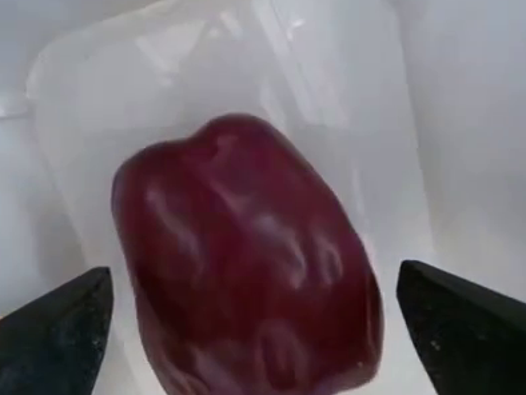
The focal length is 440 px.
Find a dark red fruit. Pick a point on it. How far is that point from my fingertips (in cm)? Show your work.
Where the fingertips would meet: at (248, 292), depth: about 10.9 cm
Dark red fruit: at (242, 271), depth: about 9.9 cm
Ahead = object depth - fingertip depth = 9.9 - 10.9 = -1.0 cm
Right of the fingertips: about -0.2 cm
Down from the fingertips: about -0.6 cm
Total distance = sqrt(ahead^2 + right^2 + down^2) = sqrt((-1.0)^2 + (-0.2)^2 + (-0.6)^2) = 1.2 cm
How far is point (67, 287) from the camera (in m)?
0.09
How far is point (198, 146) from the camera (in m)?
0.11
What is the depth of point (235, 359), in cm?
10.0
